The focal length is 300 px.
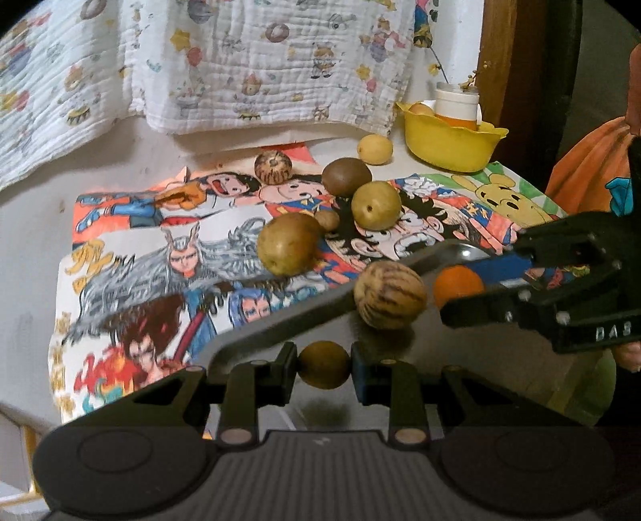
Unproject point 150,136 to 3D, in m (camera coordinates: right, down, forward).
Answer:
(-0.247, -0.201, 0.335)

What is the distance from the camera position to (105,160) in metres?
0.313

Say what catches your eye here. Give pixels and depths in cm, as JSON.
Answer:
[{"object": "striped tan fruit", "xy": [390, 294], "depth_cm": 19.3}, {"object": "small brown fruit", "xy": [323, 364], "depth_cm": 13.9}, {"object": "cartoon-print cloth", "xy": [160, 256], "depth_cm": 26.3}, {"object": "metal tray", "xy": [280, 325], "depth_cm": 21.2}]

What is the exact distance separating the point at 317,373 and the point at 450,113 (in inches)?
19.53

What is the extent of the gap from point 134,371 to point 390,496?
7.76 inches

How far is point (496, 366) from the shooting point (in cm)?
19.7

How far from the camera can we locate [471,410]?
6.7 centimetres

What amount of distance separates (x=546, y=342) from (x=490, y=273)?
113mm

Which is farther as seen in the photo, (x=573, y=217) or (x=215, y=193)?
(x=215, y=193)

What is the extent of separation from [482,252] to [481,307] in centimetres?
17.7

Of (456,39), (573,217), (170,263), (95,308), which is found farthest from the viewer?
(456,39)

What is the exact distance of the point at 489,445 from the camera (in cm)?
4.9

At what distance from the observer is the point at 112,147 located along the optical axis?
30.9 centimetres

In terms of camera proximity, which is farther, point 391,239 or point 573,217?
point 391,239

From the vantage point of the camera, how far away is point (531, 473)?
0.037m

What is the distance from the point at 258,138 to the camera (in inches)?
16.26

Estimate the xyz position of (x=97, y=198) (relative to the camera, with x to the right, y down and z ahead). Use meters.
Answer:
(-0.290, -0.101, 0.288)

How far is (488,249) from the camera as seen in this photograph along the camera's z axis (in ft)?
0.955
